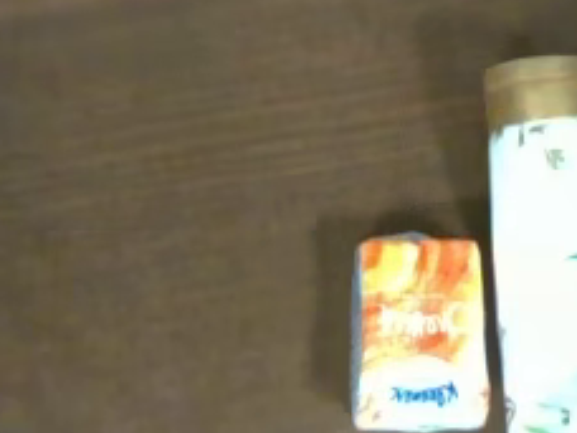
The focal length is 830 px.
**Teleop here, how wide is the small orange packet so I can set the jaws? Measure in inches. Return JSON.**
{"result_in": 2.1}

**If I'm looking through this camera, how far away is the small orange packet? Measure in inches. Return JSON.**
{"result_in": 13.1}

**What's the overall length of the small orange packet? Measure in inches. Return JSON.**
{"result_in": 3.1}

